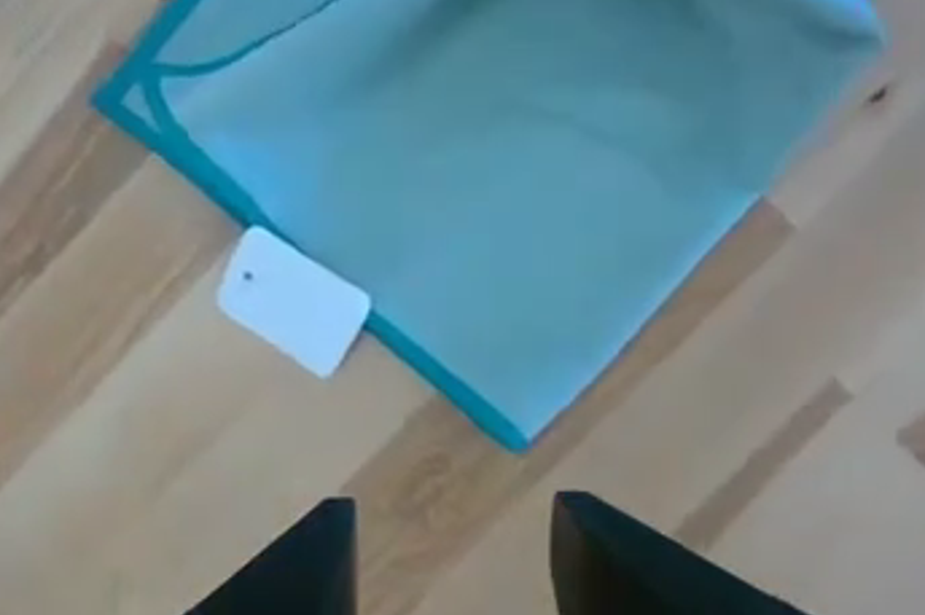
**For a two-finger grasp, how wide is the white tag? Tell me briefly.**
Probably around 3.1 centimeters.

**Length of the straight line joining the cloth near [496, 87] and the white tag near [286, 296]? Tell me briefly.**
approx 10.1 centimeters

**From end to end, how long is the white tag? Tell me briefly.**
Roughly 5.2 centimeters at its longest.

